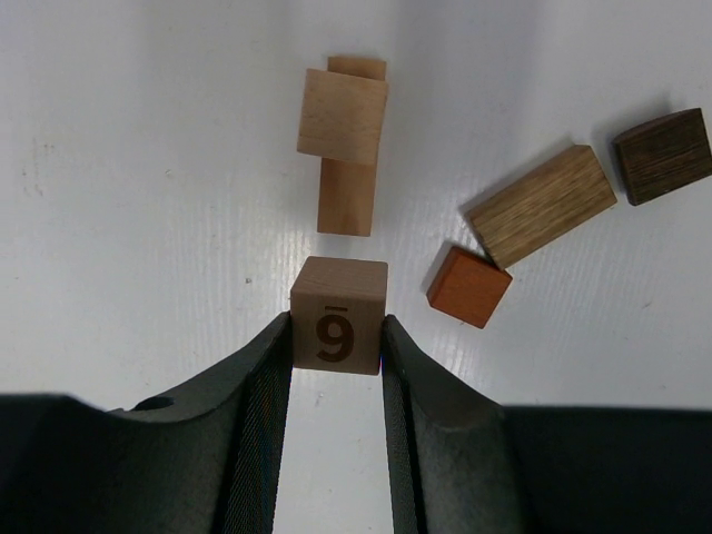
Which image direction, right or left, takes a centred tool toward the orange-red cube at 468,286?

right

If the dark brown block at 663,155 is dragged toward the short bar at 345,198, which side of the dark brown block at 663,155 leads, right or left?

left

To set a cup down as far from the dark brown block at 663,155 as possible, which side of the image should it go on, right or left?

left

If someone pokes the left side of the light tan cube at 339,314 from the camera's perspective, does it slide farther or closer with respect to the orange-red cube at 468,286?

closer

Working up from the photo's lower edge, would the light tan cube at 339,314 be met later than the dark brown block at 663,155?

no

Of the two ends of the x-interval covering the short bar at 345,198 and the brown bar at 541,205, which, left or right, is set by the short bar at 345,198?

left

